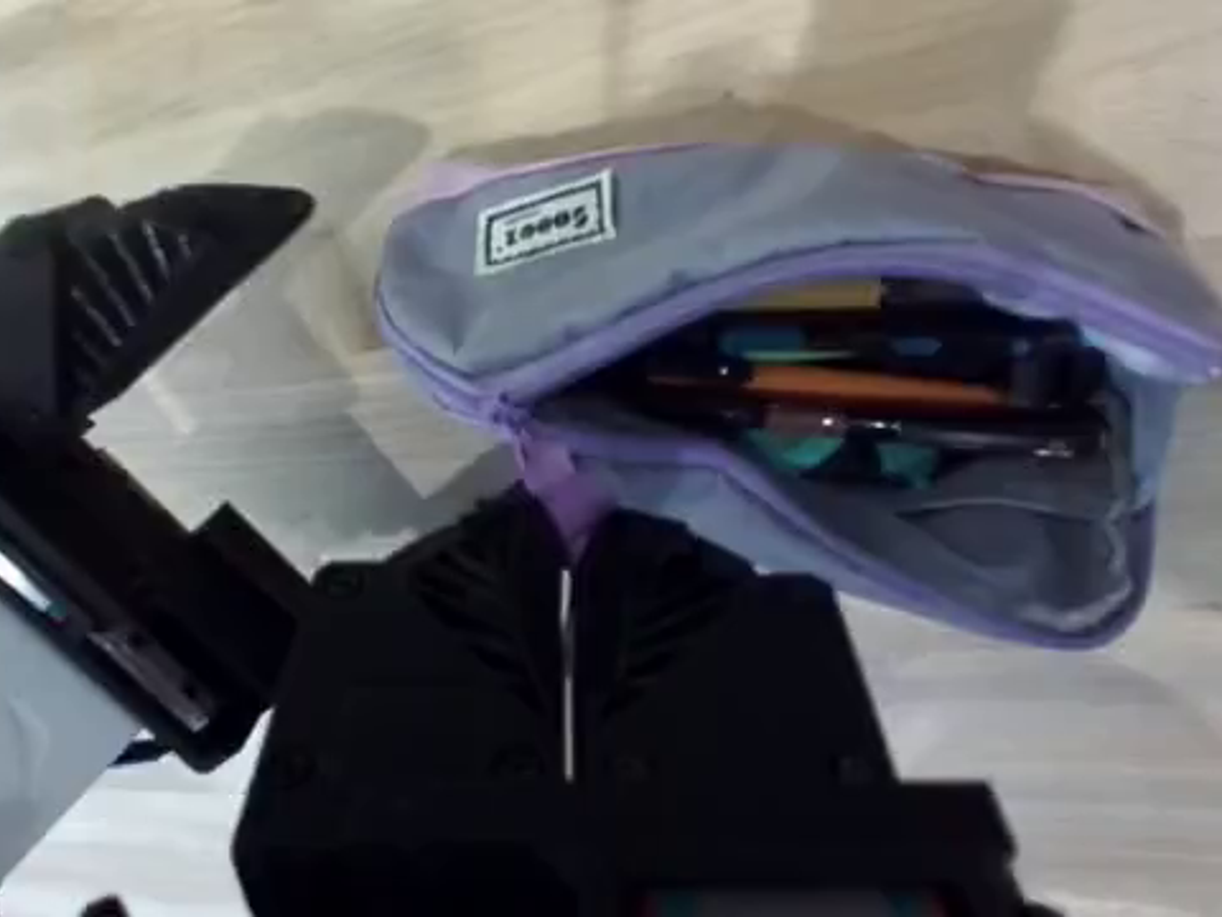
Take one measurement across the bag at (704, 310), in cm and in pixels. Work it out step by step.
Physical size ≈ 20.9 cm
Endpoints: (401, 219), (1164, 448)
Size in the image = √((1164 − 401)² + (448 − 219)²) = 797 px
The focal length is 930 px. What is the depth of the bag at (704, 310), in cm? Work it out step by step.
Distance from the camera = focal length × physical size ÷ size in the image = 930 × 20.9 ÷ 797 = 24.4 cm
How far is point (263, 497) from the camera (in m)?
0.396
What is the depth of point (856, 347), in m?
0.236
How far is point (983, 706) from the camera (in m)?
0.338
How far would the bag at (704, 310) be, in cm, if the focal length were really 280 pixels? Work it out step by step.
Distance from the camera = focal length × physical size ÷ size in the image = 280 × 20.9 ÷ 797 = 7.3 cm
